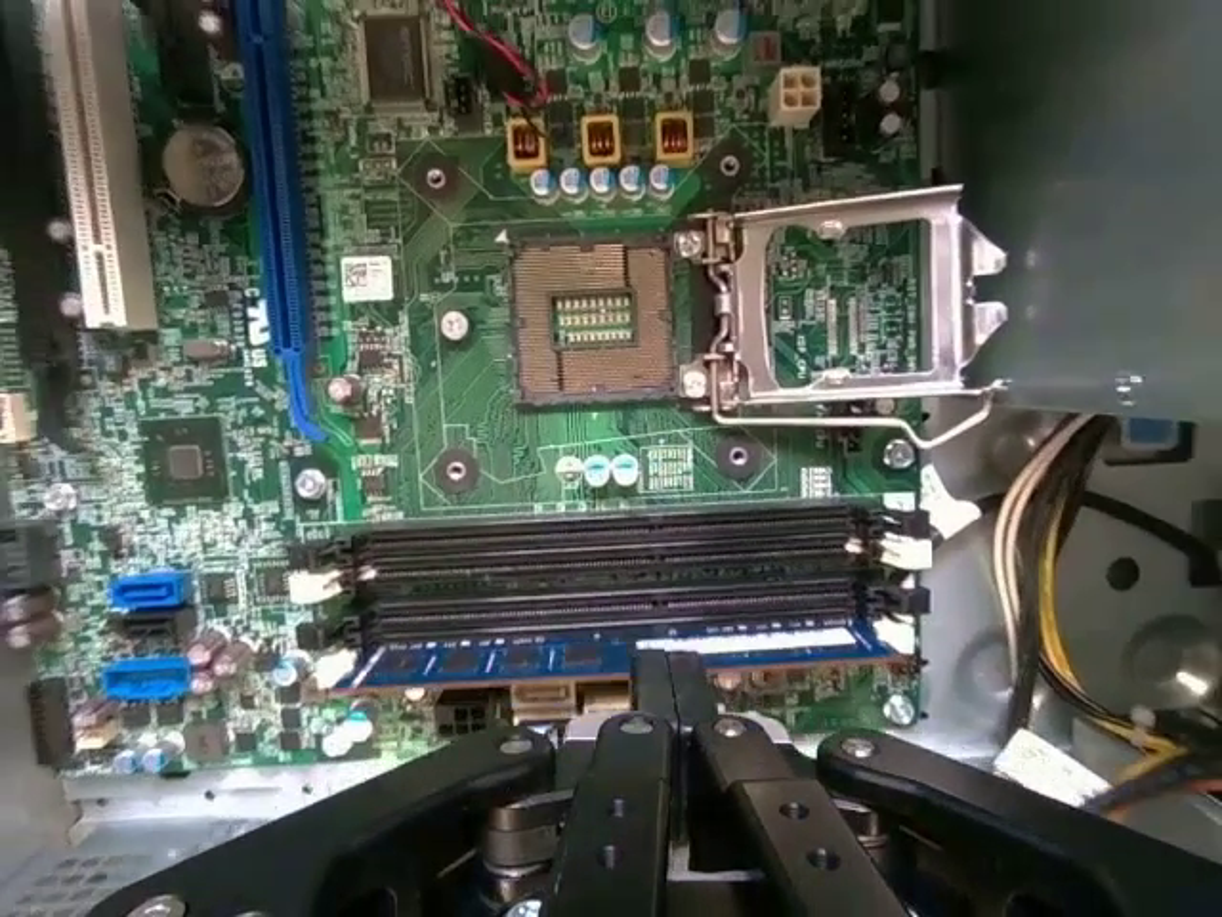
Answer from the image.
(1) In the camera's frame, what displacement brings the ram at pixel (573, 663) to where the motherboard at pixel (440, 411) is? Give left/right, up/down and forward/back.
Options: right: 0.036 metres, then up: 0.063 metres, then forward: 0.014 metres | left: 0.036 metres, then down: 0.063 metres, then forward: 0.014 metres | right: 0.036 metres, then down: 0.063 metres, then forward: 0.014 metres | left: 0.036 metres, then up: 0.063 metres, then forward: 0.014 metres
Solution: left: 0.036 metres, then up: 0.063 metres, then forward: 0.014 metres
(2) Is the open processor socket over 0.092 metres across?
Options: No | Yes
Solution: No
(3) Tell me the move, in the camera's own directions (left/right, up/down, forward/back), that brings the open processor socket at pixel (592, 325) to where the ram at pixel (573, 663) is.
Options: left: 0.004 metres, then up: 0.085 metres, then back: 0.012 metres | left: 0.004 metres, then down: 0.085 metres, then back: 0.012 metres
Solution: left: 0.004 metres, then down: 0.085 metres, then back: 0.012 metres
